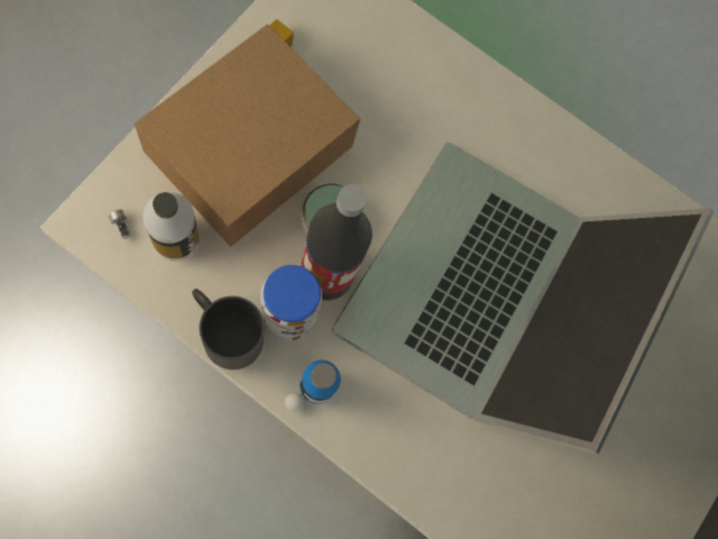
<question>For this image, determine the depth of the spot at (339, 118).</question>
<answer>106.2 cm.</answer>
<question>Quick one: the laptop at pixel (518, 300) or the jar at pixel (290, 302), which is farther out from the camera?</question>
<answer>The laptop.</answer>
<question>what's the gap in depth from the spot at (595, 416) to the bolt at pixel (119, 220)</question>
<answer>15.4 cm.</answer>
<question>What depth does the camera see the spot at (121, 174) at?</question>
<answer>109.7 cm.</answer>
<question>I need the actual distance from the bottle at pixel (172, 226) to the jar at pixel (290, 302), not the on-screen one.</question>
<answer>17.8 cm.</answer>
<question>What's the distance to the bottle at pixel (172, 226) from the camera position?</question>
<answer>96.5 cm.</answer>
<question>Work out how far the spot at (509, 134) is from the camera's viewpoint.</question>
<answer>119.4 cm.</answer>
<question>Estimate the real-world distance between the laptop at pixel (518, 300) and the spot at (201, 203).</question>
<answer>46.2 cm.</answer>
